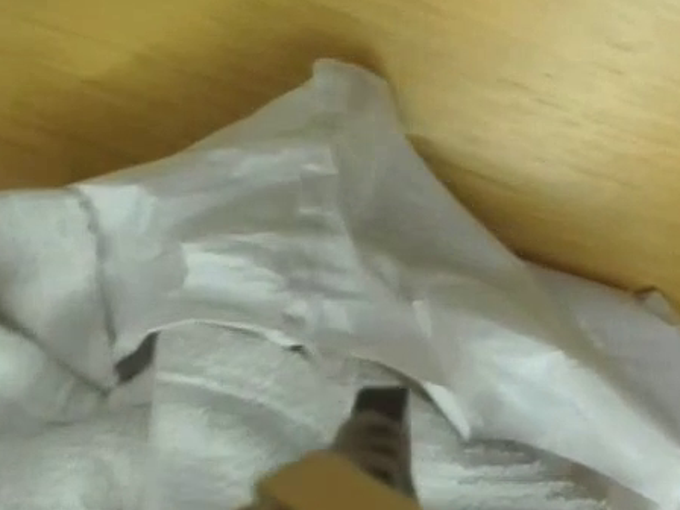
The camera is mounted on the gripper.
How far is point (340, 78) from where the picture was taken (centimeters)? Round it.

approx. 25 centimeters

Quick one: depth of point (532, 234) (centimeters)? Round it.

approx. 29 centimeters

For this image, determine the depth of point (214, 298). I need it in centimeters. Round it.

approx. 25 centimeters

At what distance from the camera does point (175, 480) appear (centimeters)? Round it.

approx. 25 centimeters

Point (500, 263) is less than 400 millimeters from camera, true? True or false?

true

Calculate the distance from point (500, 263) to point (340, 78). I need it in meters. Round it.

approx. 0.06 meters

